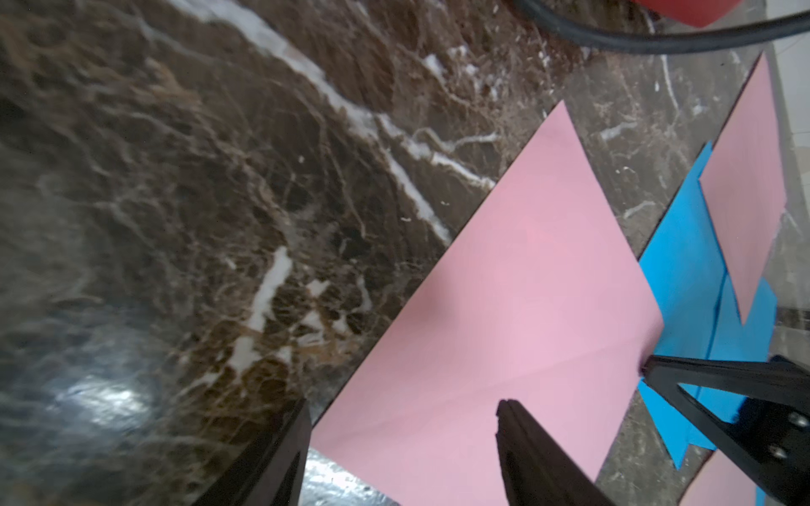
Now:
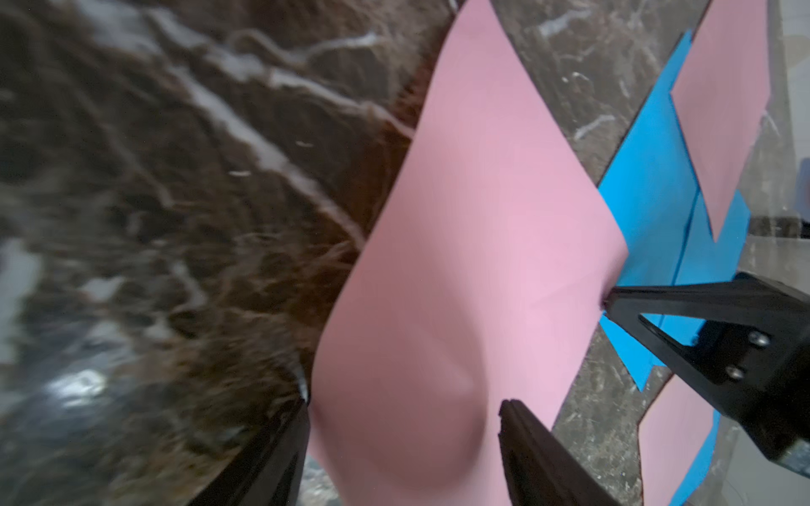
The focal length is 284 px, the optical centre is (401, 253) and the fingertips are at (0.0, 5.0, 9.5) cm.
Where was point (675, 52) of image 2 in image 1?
[700, 156]
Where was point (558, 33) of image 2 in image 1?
[614, 138]
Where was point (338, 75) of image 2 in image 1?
[471, 159]
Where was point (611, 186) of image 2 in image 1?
[649, 259]
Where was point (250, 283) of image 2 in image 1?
[398, 298]
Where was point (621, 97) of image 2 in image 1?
[660, 187]
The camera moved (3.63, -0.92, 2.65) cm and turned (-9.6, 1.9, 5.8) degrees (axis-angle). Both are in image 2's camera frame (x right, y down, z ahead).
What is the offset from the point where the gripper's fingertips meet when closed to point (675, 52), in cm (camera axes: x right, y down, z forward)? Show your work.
Match in image 1: (700, 156)
Lens distortion: small, but non-square pixels can throw off triangulation
Estimated depth ≈ 16.0 cm
Right of the camera ≈ 15.5 cm
Down from the camera ≈ -10.6 cm
Offset = (right, down, depth) − fingertips = (15.5, -10.6, 16.0) − (0.0, 5.0, 9.5) = (15.5, -15.6, 6.5) cm
Between the fingers? no
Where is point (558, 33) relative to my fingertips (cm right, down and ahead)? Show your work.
Match in image 1: (614, 138)
Lens distortion: small
Without the rotation = (614, 138) rotated by (9.6, -1.9, -5.8) degrees = (603, 59)
Parallax in x = 603 − 558 = 45 px
Pixels from centre = 603 − 401 = 202 px
Depth = (focal length × move right − pixels from centre × move ahead) / parallax = (284 × 3.63 − 202 × 2.65) / 45 = (1030.92 − 535.3) / 45 = 495.62 / 45 = 11.0 cm
Right of the camera ≈ 6.1 cm
Down from the camera ≈ -8.0 cm
Offset = (right, down, depth) − fingertips = (6.1, -8.0, 11.0) − (0.0, 5.0, 9.5) = (6.1, -13.0, 1.5) cm
Between the fingers? no
